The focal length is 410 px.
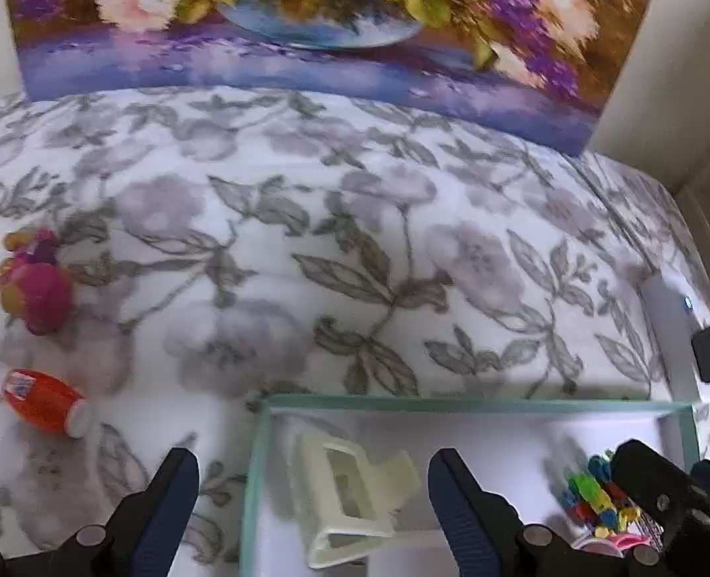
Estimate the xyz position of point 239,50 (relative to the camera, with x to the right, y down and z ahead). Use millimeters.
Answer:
(-93, -214, 305)

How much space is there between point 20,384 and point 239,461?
124 millimetres

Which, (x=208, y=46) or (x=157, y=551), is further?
(x=208, y=46)

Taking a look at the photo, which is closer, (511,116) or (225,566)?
(225,566)

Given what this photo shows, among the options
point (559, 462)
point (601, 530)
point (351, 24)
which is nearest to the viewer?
point (601, 530)

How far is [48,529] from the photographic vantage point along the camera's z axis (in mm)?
133

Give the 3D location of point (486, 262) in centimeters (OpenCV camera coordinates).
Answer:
(8.9, -1.9, 26.6)

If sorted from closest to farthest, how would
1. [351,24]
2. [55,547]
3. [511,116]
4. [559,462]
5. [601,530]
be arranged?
1. [55,547]
2. [601,530]
3. [559,462]
4. [351,24]
5. [511,116]

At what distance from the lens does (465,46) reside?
30.1 cm

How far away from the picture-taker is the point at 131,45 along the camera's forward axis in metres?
0.285

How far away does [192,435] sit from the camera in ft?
0.579

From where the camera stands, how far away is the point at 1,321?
0.183m

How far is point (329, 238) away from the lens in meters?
0.251

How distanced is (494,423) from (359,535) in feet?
0.332

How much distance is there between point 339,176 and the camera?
28.2cm

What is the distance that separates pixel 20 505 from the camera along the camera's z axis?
13.4 centimetres

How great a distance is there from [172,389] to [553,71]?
15.59 inches

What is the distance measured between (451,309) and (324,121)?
0.187 metres

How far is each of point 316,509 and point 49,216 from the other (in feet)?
0.810

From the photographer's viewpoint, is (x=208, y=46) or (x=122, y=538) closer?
(x=122, y=538)

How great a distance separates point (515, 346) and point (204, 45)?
1.129 ft

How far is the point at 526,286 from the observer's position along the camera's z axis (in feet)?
0.865

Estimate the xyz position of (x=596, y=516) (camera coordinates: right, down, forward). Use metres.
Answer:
(0.138, 0.117, 0.169)
